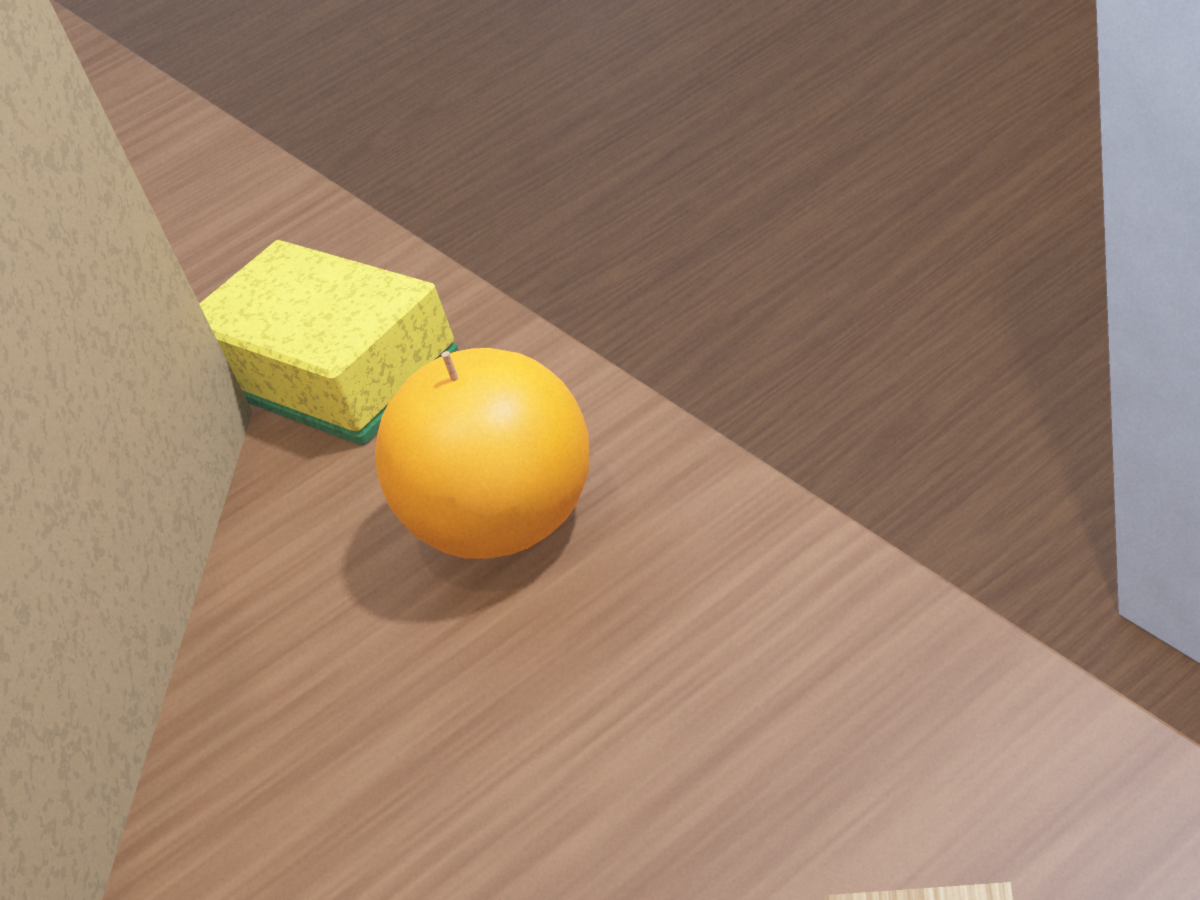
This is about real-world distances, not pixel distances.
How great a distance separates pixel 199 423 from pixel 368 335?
0.224 ft

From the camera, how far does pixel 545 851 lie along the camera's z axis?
1.479ft

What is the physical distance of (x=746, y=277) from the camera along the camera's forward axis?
2.02m

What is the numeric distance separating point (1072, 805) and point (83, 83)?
38.0 centimetres

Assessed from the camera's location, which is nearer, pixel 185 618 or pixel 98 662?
pixel 98 662

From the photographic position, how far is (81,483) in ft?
1.63

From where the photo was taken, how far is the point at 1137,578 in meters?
1.44

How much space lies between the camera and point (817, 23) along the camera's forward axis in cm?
244.8

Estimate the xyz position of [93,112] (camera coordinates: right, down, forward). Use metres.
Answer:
(-0.168, -0.112, 0.541)

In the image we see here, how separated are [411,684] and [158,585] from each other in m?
0.10

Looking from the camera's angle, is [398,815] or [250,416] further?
[250,416]

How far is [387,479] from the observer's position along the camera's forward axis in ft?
1.69

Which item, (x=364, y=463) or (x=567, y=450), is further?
(x=364, y=463)

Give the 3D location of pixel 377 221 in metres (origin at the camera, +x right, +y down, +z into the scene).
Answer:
(-0.098, -0.101, 0.720)

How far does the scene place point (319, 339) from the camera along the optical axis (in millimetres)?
598

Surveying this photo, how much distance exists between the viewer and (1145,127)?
3.685 feet

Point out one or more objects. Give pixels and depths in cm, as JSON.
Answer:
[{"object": "sponge", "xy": [325, 336], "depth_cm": 59.9}]

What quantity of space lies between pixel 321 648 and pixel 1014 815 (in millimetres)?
227
